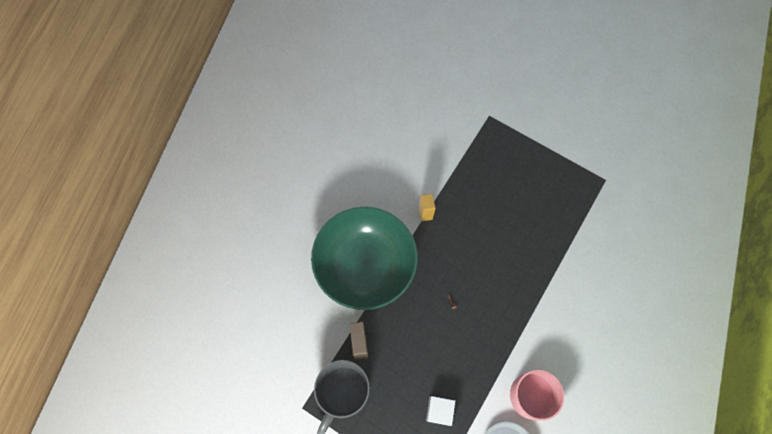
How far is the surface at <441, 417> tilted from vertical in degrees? 90
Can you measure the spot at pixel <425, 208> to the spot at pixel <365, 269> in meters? 0.128
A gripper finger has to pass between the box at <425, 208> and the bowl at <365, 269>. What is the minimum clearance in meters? 0.033
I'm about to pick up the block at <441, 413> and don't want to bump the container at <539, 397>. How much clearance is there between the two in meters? 0.081
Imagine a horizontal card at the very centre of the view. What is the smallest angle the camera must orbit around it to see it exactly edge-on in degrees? 72
